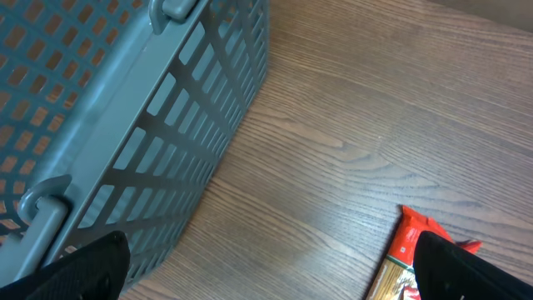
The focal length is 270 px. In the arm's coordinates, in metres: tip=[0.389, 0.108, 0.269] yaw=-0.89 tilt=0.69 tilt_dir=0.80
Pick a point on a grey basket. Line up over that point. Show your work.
Grey basket: pixel (132, 77)
Where the gripper would land: (286, 223)
Error right in the image ≈ -0.059 m
Error up in the image ≈ 0.068 m
Image right, in the arm's axes = (cos(yaw), sin(yaw)) = (cos(-0.89), sin(-0.89)) = (0.629, -0.777)
Image up, in the arm's axes = (-sin(yaw), cos(yaw)) = (0.777, 0.629)
Move = error right · image right + error up · image up = -0.059 · (0.629, -0.777) + 0.068 · (0.777, 0.629) = (0.016, 0.089) m
Goal = tip + move = (0.389, 0.108) + (0.016, 0.089) = (0.405, 0.197) m
Length of the move = √(0.016² + 0.089²) = 0.090 m
Lined up before the move (within 0.02 m)? 0.090 ≥ 0.02, so no
